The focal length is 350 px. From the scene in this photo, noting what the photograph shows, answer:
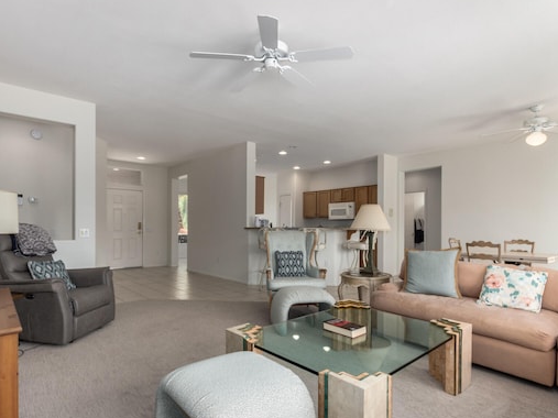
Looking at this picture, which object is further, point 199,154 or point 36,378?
point 199,154

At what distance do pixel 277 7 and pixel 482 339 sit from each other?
286 centimetres

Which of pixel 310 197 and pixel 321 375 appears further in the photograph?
pixel 310 197

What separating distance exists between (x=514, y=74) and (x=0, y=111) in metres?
5.34

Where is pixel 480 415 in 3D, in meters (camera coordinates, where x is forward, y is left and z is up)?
(2.14, -1.19, -1.22)

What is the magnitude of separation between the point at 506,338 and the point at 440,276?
85 centimetres

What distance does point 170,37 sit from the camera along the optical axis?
8.83ft

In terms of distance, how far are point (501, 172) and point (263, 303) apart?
4.76 m

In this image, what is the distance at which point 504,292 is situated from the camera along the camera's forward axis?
3002mm

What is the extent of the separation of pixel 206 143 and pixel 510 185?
5.41 meters

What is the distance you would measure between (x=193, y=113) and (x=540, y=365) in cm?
440

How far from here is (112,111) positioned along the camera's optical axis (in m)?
4.53

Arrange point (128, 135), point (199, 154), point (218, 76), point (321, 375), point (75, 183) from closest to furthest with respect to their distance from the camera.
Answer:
point (321, 375), point (218, 76), point (75, 183), point (128, 135), point (199, 154)

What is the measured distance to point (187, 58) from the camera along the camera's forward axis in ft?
10.0

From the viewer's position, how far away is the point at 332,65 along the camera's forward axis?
323cm

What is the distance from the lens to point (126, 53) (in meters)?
2.92

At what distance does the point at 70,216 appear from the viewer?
441 cm

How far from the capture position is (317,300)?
3.62m

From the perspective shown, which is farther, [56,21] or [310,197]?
[310,197]

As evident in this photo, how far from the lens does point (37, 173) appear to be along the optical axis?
4.78 m

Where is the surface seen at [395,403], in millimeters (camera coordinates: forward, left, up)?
(2246, -730, -1223)

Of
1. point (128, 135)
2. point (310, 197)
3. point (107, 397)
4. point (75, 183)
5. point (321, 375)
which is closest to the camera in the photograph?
point (321, 375)

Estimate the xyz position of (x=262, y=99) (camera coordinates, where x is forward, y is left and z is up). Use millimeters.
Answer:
(4151, 207, 1327)
